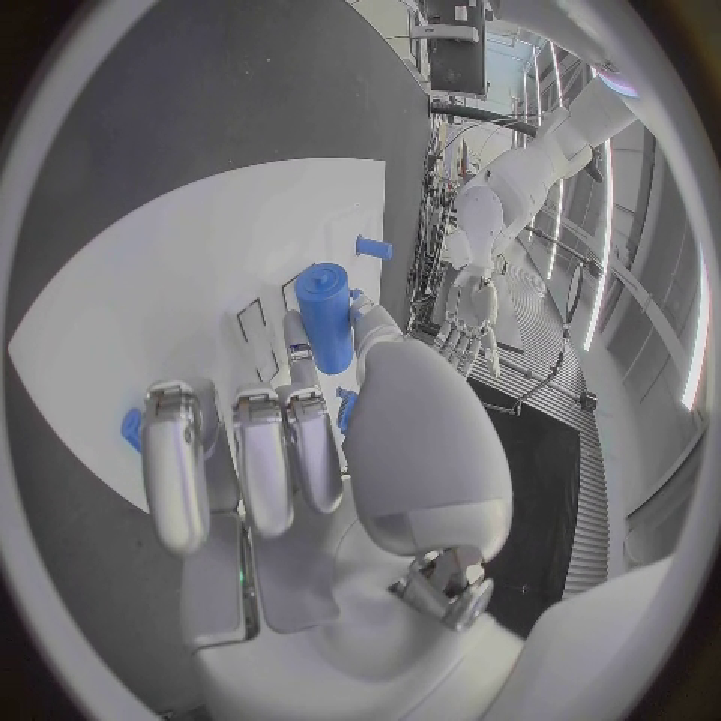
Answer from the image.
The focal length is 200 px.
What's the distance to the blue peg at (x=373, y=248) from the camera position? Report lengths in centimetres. 22.5 centimetres.
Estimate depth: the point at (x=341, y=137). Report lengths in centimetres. 16.0 centimetres.
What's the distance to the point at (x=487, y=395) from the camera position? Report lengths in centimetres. 101.6 centimetres.
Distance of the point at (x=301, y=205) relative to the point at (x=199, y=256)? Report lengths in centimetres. 9.1 centimetres.
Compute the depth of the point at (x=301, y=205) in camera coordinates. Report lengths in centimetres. 14.6 centimetres.
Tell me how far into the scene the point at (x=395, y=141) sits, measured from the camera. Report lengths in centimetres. 26.9 centimetres.
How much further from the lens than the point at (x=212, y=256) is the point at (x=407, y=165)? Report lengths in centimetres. 25.3 centimetres.
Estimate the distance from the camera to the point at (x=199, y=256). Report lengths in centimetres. 8.8 centimetres.
